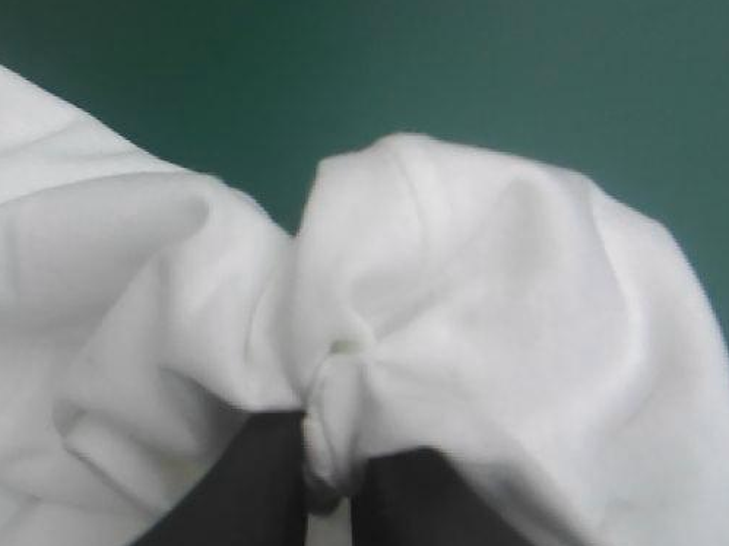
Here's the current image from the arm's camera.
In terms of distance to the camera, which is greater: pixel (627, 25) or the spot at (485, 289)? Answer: pixel (627, 25)
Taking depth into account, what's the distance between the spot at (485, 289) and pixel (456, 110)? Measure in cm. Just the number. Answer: 9.3
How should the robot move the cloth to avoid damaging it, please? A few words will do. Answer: Lift slowly, without tugging.
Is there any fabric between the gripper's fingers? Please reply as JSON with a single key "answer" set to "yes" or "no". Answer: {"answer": "yes"}
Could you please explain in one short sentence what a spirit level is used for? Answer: A spirit level is used to check whether a surface is perfectly horizontal or vertical.
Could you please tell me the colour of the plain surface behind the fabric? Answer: The surface is dark teal-green.
